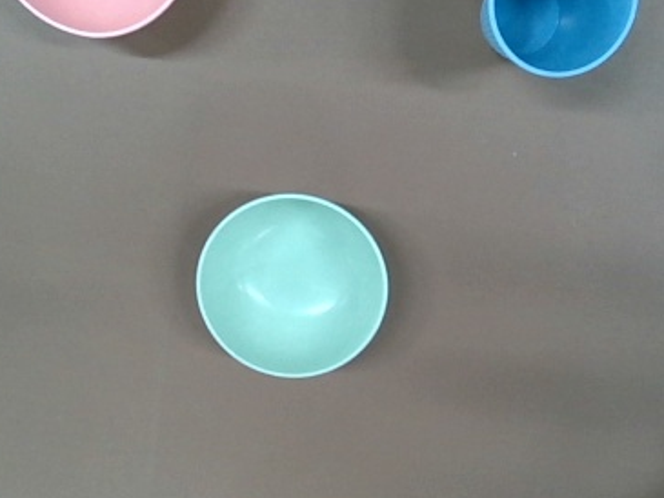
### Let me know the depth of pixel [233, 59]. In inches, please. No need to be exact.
20 in

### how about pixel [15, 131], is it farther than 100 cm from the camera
no

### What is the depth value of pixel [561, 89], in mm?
509 mm

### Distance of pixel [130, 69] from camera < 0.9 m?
yes

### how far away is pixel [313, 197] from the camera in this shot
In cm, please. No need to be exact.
53 cm

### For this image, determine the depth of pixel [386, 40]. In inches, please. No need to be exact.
20 in

